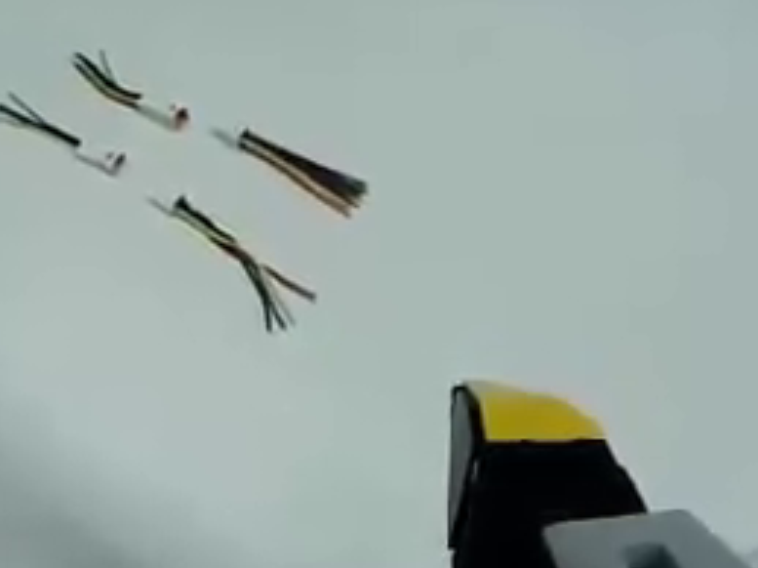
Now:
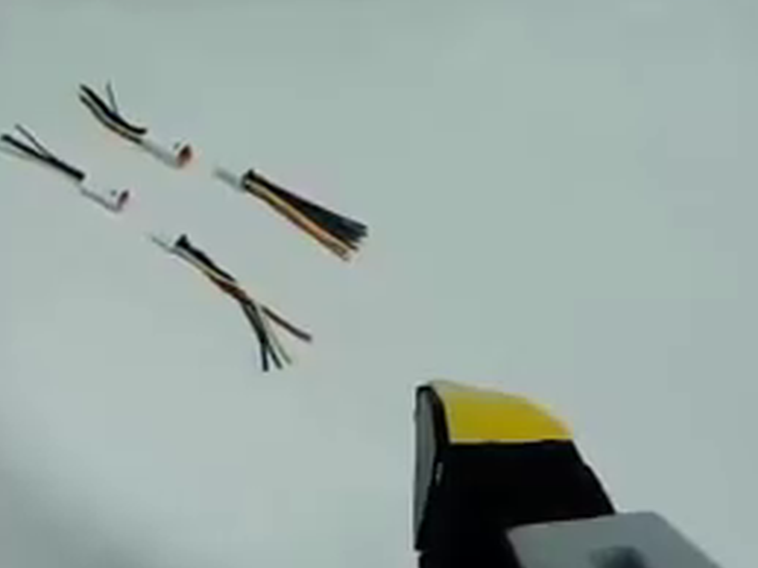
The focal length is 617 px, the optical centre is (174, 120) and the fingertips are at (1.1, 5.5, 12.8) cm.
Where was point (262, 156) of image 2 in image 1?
[258, 116]
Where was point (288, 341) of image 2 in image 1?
[292, 300]
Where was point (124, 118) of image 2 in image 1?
[119, 84]
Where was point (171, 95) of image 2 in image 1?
[165, 59]
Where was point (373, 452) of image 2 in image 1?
[380, 411]
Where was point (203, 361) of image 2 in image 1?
[201, 324]
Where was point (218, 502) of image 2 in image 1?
[221, 467]
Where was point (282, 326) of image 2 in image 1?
[285, 285]
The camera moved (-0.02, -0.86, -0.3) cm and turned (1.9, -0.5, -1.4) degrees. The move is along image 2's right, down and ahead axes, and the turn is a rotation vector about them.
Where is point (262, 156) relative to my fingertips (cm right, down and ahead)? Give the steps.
In image 1: (258, 116)
Lens distortion: small
Corrected for the turn = (258, 116) rotated by (-1.9, 0.5, 1.4) degrees = (263, 139)
Disparity in y = 139 - 156 = -17 px
Pixels from centre = 139 - 120 = 19 px
Depth = (focal length * move down - pixels from centre * move ahead) / disparity = (617 * (-0.86) - 19 * (-0.3)) / (-17) = (-530.62 - (-5.7)) / (-17) = -524.92 / (-17) = 30.9 cm
Right of the camera = (x - centre x) * depth / focal length = (262 - 174) * 30.9 / 617 = 4.4 cm
Down from the camera = (y - centre y) * depth / focal length = (156 - 120) * 30.9 / 617 = 1.8 cm
Offset = (right, down, depth) - fingertips = (4.4, 1.8, 30.9) - (1.1, 5.5, 12.8) = (3.3, -3.7, 18.1) cm
If I closed now, would that point be between the fingertips? no
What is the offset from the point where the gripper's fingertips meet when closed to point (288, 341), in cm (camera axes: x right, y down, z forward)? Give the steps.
In image 1: (292, 300)
Lens distortion: too large to triangulate
Depth ~ 23.9 cm
Right of the camera ~ 4.7 cm
Down from the camera ~ 9.0 cm
Offset = (right, down, depth) - fingertips = (4.7, 9.0, 23.9) - (1.1, 5.5, 12.8) = (3.6, 3.5, 11.1) cm
If I closed now, would that point be between the fingertips? no
